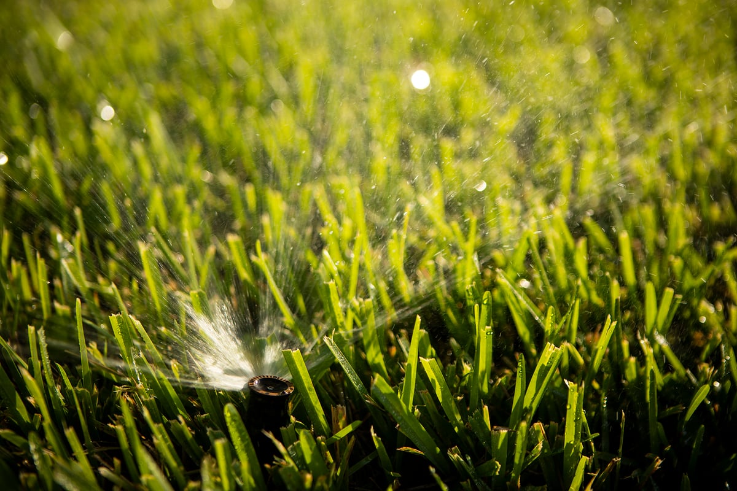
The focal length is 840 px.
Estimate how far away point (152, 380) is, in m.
0.547
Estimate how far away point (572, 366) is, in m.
0.588
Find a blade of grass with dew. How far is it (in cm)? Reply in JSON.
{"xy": [482, 350], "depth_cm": 54.7}
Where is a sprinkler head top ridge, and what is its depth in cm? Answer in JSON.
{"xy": [271, 386], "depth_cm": 50.0}
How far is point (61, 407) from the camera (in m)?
0.531
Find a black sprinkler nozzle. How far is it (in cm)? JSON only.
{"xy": [268, 412], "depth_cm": 50.2}
